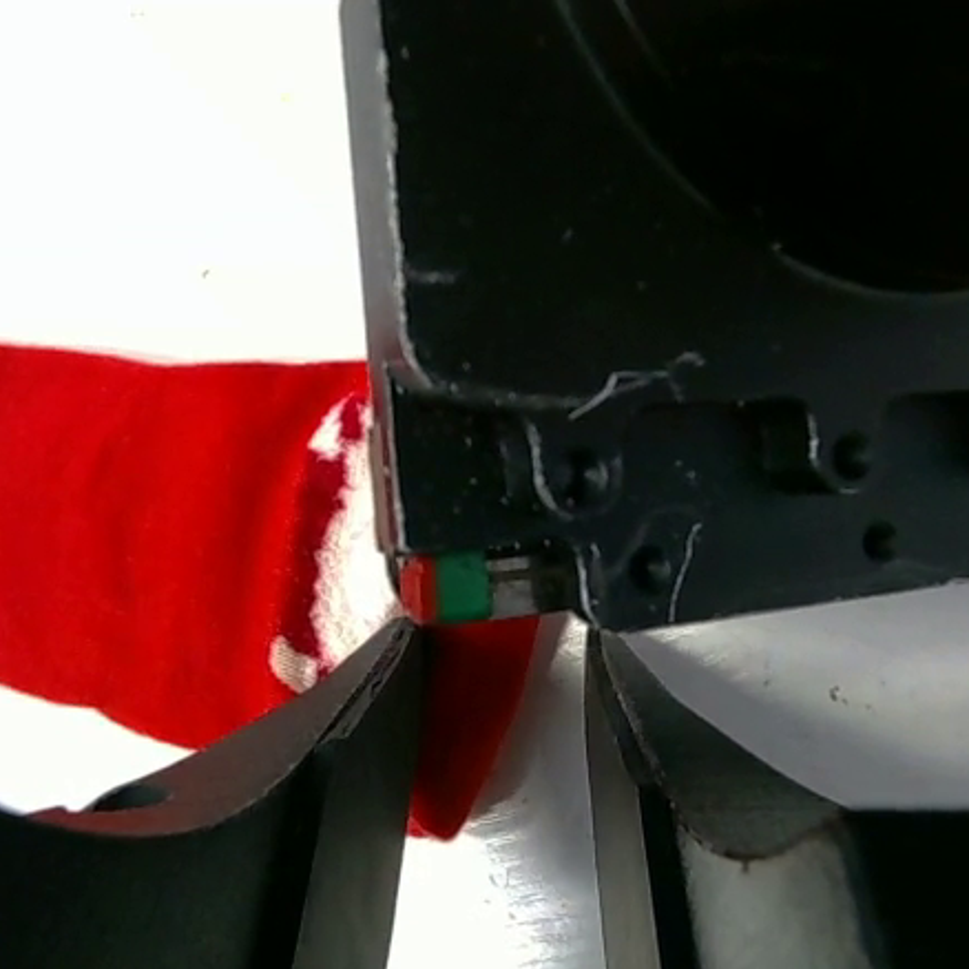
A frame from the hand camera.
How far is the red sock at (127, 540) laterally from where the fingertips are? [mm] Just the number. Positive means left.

86

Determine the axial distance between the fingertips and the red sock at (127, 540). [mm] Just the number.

38

